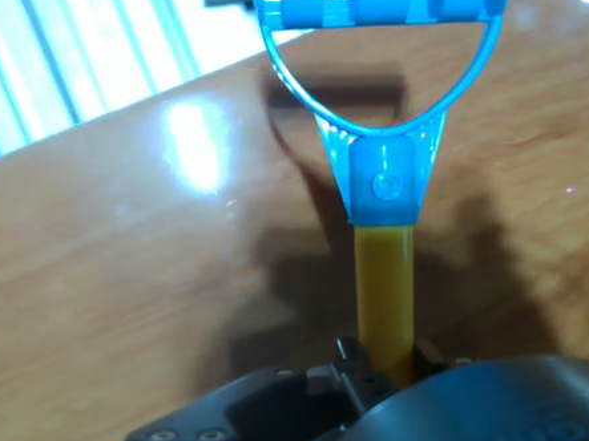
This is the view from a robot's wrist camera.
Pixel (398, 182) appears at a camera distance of 0.155 m.
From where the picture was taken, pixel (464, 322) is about 0.360 m away.
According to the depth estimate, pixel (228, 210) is 0.342 m from the camera.
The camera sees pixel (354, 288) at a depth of 0.352 m.
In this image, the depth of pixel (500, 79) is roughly 0.356 m.
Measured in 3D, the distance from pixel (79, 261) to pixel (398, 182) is 0.234 m.
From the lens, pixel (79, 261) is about 0.334 m away.
